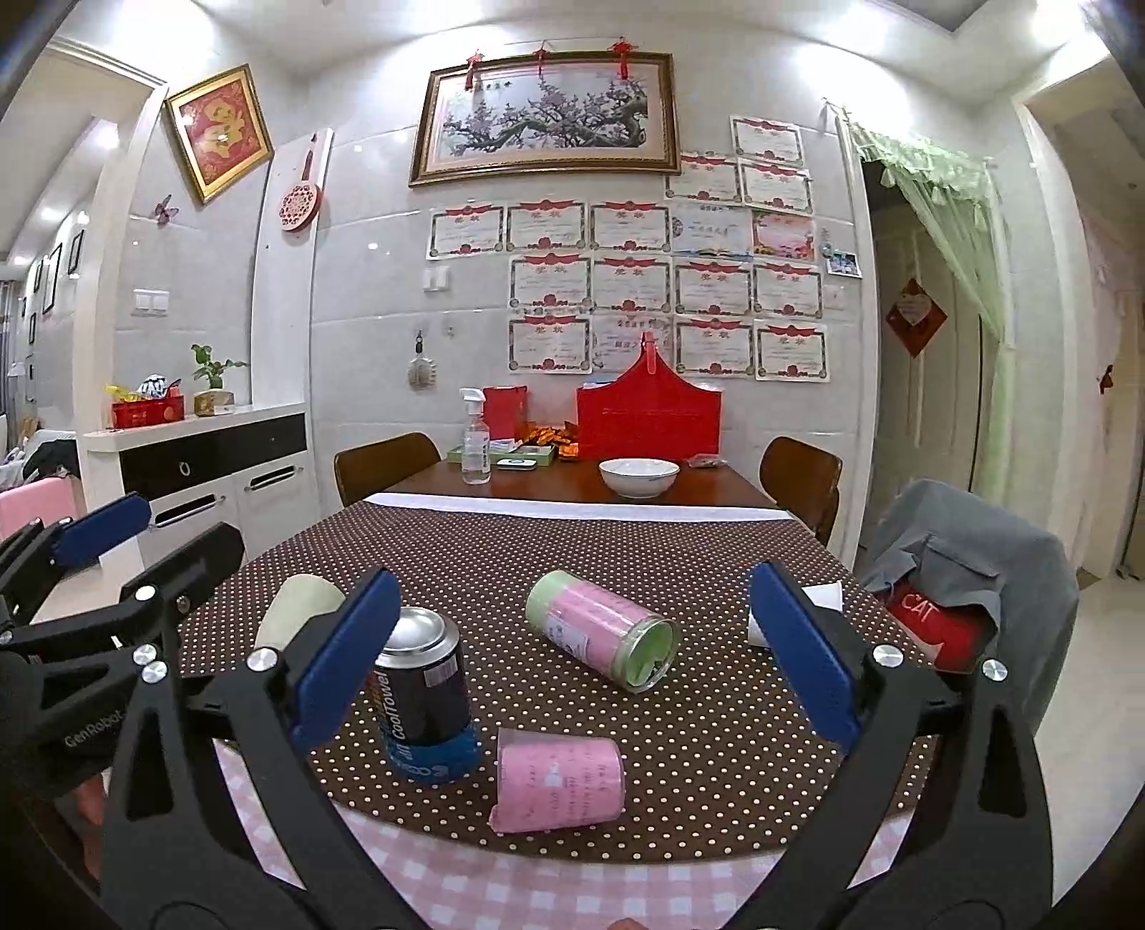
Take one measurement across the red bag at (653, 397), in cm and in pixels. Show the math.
True size ~ 42.1 cm
Edges: (577, 395), (721, 399)
Apparent size = sqrt((721 - 577)**2 + (399 - 395)**2) = 144 px
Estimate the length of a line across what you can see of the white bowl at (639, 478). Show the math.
True size ~ 14.8 cm
Edges: (603, 479), (675, 479)
Apparent size = 675 - 603 = 72 px
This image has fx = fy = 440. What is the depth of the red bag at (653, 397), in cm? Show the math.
Depth = focal length * true size / apparent size = 440 * 42.1 / 144 = 128.6 cm
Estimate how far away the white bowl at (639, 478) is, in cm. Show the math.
Depth = focal length * true size / apparent size = 440 * 14.8 / 72 = 90.4 cm
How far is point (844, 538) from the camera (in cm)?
146.4
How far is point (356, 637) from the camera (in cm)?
8.5
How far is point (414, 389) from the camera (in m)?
1.515
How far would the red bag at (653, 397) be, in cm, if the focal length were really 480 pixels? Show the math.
Depth = focal length * true size / apparent size = 480 * 42.1 / 144 = 140.3 cm
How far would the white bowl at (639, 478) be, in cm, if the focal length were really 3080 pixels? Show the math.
Depth = focal length * true size / apparent size = 3080 * 14.8 / 72 = 633.1 cm
